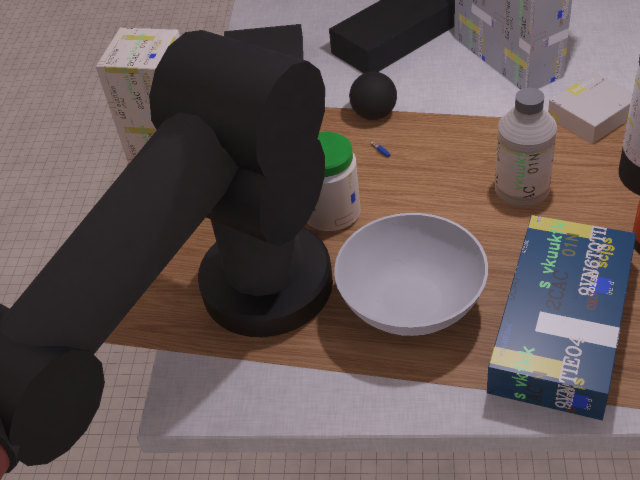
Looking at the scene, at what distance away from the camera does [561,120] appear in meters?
1.119

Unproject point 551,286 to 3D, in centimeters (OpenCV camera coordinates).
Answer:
(23.0, 4.6, 89.4)

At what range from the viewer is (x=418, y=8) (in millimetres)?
1263

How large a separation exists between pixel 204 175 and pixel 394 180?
1.176ft

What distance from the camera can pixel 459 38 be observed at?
4.151 ft

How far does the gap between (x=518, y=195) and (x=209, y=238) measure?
0.358 m

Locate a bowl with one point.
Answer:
(411, 273)

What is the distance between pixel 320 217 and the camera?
1017mm

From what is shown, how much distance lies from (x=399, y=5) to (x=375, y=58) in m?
0.106

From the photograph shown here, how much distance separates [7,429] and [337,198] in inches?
16.80

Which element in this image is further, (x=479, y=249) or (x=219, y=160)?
(x=479, y=249)

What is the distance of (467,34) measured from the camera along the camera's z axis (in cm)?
124.2

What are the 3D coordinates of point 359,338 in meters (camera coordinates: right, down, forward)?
(0.041, 0.101, 0.928)

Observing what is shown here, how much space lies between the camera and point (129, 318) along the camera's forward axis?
978 millimetres

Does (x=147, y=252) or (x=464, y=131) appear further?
(x=464, y=131)

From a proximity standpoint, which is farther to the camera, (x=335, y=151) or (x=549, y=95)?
(x=549, y=95)

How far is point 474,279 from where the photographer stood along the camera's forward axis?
92.8 cm

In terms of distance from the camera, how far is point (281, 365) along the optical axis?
915mm
